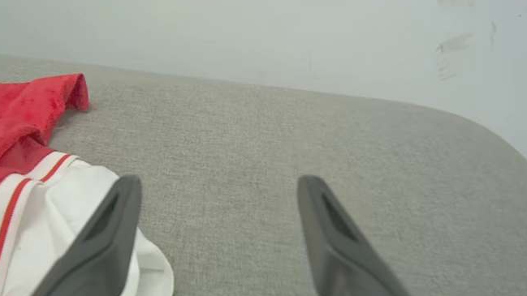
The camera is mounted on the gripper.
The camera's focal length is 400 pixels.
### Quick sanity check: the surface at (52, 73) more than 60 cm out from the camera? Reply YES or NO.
NO

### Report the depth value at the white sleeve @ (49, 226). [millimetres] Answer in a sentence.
The camera sees the white sleeve @ (49, 226) at a depth of 194 mm.

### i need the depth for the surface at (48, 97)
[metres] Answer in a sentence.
The z-distance from the camera to the surface at (48, 97) is 0.291 m.

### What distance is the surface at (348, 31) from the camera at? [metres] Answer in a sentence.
The surface at (348, 31) sits 0.618 m from the camera.

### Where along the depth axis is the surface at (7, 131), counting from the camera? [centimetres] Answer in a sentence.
Looking through the camera, the surface at (7, 131) is about 23.0 cm away.

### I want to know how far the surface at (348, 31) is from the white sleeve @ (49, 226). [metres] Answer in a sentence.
The estimated distance from the white sleeve @ (49, 226) to the surface at (348, 31) is 0.530 m.

